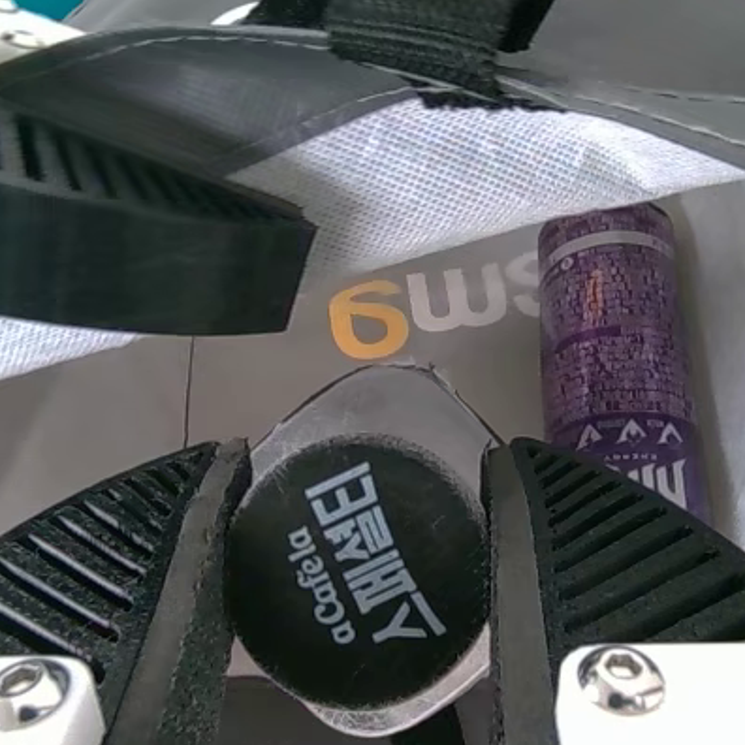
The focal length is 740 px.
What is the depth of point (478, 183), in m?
0.146
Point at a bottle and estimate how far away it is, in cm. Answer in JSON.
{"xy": [358, 576], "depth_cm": 10.2}
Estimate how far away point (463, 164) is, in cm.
14.3
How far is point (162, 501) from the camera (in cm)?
10.1
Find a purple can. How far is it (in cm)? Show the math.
Position in the image: (614, 347)
Edges: (542, 379), (687, 360)
Size in pixels = √((687 − 542)² + (379 − 360)²) = 146 px
True size ≈ 6.0 cm
Distance from the camera = focal length × true size ÷ size in pixels = 740 × 6.0 ÷ 146 = 30.4 cm
